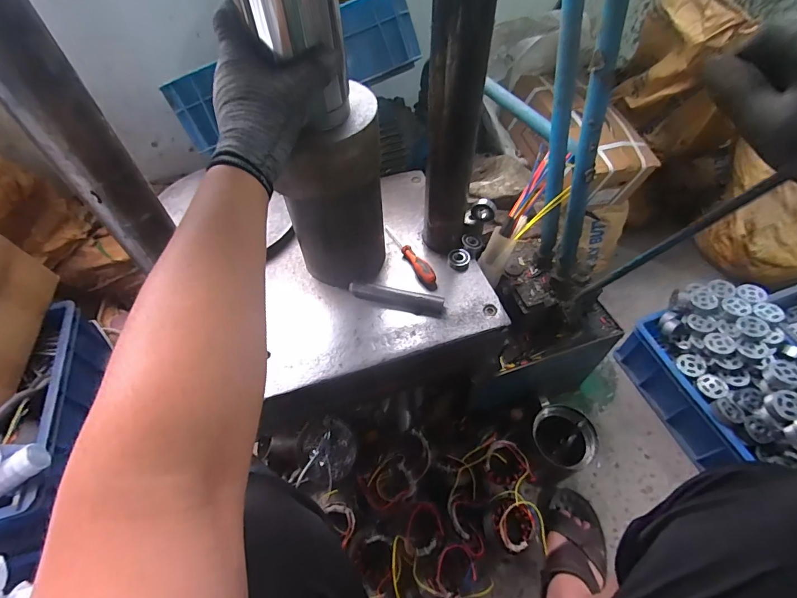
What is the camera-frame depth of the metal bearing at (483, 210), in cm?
62.5
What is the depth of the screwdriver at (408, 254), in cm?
63.5
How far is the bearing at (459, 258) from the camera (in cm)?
63.3
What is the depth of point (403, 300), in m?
0.572
